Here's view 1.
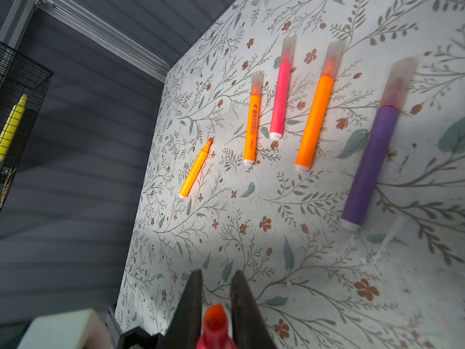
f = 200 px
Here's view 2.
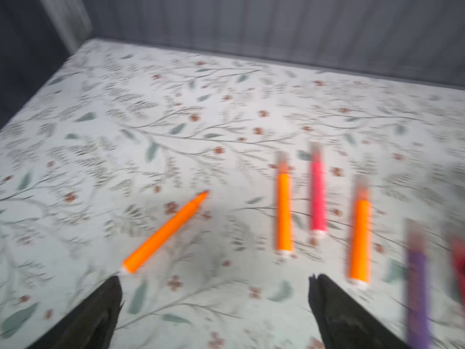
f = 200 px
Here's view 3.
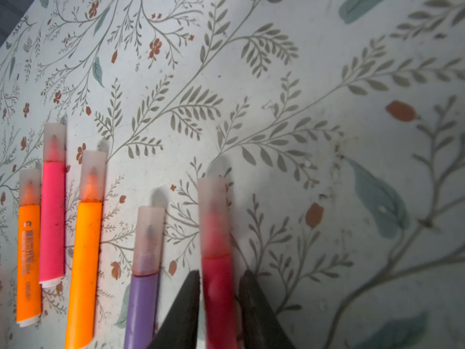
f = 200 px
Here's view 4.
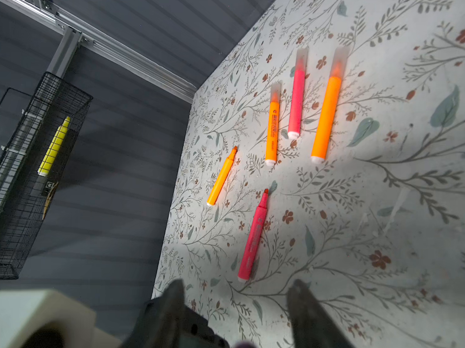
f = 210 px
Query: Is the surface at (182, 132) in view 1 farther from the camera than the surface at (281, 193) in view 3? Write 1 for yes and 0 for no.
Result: 1
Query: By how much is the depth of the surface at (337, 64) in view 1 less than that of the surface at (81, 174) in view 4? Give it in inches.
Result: 13.9 inches
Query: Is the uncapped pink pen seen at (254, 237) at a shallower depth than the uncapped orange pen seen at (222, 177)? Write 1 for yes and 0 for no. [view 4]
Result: 1
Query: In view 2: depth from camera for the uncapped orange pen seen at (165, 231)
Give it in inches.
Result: 8.3 inches
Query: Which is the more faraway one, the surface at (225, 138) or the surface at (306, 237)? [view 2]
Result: the surface at (225, 138)
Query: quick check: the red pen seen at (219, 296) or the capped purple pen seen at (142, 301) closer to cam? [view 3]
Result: the red pen
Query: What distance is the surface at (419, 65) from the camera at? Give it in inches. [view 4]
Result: 7.1 inches
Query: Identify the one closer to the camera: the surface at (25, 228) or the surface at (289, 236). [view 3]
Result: the surface at (289, 236)
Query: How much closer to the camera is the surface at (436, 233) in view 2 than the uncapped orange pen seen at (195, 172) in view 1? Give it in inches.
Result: 3.9 inches
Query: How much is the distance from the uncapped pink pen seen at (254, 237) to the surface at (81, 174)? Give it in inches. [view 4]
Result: 20.7 inches
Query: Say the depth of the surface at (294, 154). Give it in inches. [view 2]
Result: 11.9 inches
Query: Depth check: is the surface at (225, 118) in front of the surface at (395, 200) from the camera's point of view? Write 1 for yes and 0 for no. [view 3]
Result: 0
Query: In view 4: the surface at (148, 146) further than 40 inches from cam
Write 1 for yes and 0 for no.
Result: 0
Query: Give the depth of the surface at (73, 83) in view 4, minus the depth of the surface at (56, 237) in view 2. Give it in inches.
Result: 15.4 inches
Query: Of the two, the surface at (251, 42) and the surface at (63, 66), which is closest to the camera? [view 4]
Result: the surface at (251, 42)
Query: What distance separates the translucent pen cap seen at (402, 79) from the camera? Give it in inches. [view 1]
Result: 6.6 inches
